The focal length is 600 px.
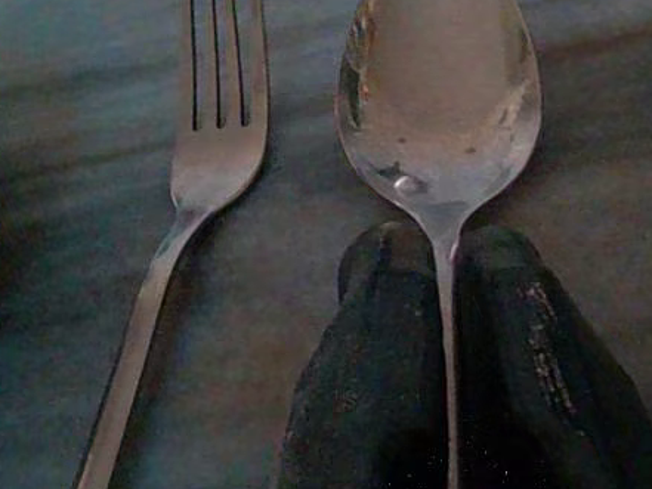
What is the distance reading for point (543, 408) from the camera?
6.0cm

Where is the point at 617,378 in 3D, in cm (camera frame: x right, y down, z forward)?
(3.3, 1.5, 6.5)

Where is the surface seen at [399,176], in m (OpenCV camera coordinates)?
(0.015, -0.014, 0.118)

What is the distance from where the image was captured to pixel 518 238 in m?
0.094

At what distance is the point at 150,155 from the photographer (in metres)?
0.146

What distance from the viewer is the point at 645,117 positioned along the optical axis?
0.113 meters

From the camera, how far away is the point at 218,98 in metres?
0.145

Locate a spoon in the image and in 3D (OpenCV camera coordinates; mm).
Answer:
(441, 62), at (24, -38, 120)

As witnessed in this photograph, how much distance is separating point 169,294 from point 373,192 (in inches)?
1.76

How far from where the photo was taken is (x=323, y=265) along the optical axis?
0.113 metres

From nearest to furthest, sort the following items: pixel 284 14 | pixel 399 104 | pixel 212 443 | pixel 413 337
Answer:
pixel 413 337 < pixel 212 443 < pixel 399 104 < pixel 284 14

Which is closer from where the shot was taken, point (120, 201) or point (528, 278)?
point (528, 278)

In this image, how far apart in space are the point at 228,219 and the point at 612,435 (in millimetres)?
87

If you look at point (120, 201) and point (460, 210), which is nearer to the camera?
point (460, 210)

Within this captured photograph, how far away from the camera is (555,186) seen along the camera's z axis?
110mm

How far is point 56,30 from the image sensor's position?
20.2 centimetres

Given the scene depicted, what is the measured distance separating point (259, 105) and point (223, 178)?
0.070 feet

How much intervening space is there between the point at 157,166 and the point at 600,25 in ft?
0.355
